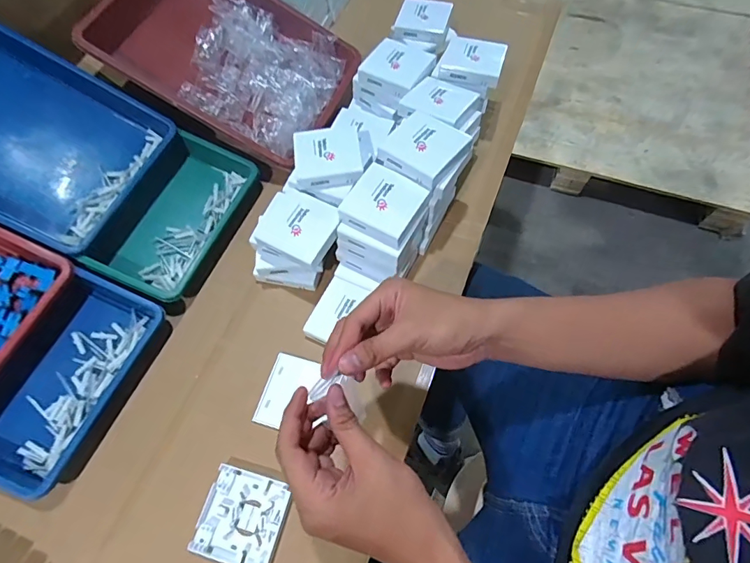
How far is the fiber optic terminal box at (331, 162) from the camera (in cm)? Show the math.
Edge pixels: (294, 163), (363, 163)
Actual size ≈ 9.0 cm
Apparent size = 363 - 294 = 69 px
Focal length ≈ 430 px
Depth = focal length * actual size / apparent size = 430 * 9.0 / 69 = 56.1 cm
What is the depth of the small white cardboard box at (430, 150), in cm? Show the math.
Edge pixels: (392, 132), (453, 165)
Actual size ≈ 8.7 cm
Apparent size = sqrt((453 - 392)^2 + (165 - 132)^2) = 69 px
Depth = focal length * actual size / apparent size = 430 * 8.7 / 69 = 54.2 cm
